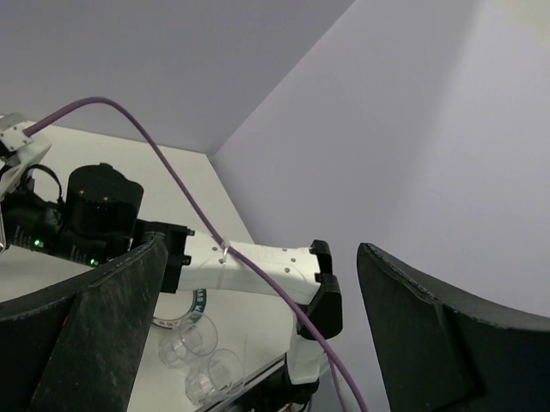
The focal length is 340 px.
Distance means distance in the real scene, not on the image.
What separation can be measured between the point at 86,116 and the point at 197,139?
1.174ft

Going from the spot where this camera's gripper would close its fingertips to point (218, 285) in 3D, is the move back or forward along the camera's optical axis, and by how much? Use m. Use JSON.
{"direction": "forward", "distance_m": 0.280}

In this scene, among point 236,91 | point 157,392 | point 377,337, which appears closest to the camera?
point 377,337

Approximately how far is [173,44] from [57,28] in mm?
231

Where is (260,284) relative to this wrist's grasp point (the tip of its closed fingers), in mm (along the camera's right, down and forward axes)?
(-11, 81, 287)

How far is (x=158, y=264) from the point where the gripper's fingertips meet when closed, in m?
0.044

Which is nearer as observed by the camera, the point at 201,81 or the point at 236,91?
the point at 201,81

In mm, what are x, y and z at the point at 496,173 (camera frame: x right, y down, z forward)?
(504, -78, 753)

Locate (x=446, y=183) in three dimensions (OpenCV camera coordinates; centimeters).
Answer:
(41.9, -6.1, 81.1)

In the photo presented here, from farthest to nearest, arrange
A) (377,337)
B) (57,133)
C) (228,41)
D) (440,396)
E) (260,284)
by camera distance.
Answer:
(228,41)
(57,133)
(260,284)
(377,337)
(440,396)

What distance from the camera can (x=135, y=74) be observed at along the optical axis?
0.785 m

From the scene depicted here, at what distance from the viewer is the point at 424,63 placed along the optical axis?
2.743ft

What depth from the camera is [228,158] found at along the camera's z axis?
1199 mm

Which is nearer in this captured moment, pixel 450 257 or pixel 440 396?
pixel 440 396

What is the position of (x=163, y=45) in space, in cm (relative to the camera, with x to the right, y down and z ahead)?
(-25.0, -37.1, 75.7)

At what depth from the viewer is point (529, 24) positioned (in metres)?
0.718

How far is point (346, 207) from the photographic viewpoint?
95.3 centimetres

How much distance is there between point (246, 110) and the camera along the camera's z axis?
3.627ft

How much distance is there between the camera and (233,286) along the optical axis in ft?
1.425

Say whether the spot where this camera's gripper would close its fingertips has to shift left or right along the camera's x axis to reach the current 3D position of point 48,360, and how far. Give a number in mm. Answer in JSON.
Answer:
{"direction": "left", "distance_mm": 44}

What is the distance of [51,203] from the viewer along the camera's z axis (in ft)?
1.212

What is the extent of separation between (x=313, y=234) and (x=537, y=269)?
1.776 feet

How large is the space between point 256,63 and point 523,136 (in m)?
0.685

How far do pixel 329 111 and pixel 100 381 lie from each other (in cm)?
97.0

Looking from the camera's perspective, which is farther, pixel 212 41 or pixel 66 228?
pixel 212 41

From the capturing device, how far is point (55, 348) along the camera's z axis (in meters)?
0.076

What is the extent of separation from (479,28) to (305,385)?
34.40 inches
